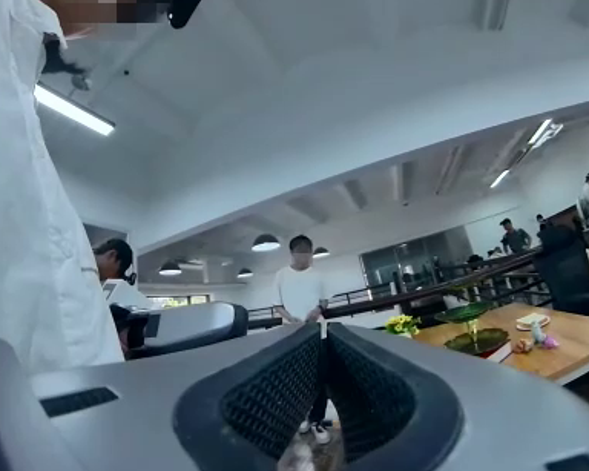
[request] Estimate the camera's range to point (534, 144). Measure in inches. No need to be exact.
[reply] It's roughly 116 in from the lens.
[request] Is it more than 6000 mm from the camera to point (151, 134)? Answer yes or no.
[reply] no
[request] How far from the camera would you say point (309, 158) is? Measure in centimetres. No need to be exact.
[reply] Around 222 cm.
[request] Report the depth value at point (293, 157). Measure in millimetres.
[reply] It's roughly 2298 mm from the lens.
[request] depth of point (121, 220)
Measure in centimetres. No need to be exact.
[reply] Point (121, 220) sits about 297 cm away.
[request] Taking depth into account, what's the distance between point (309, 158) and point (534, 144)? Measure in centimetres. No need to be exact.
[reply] Around 476 cm, point to point.
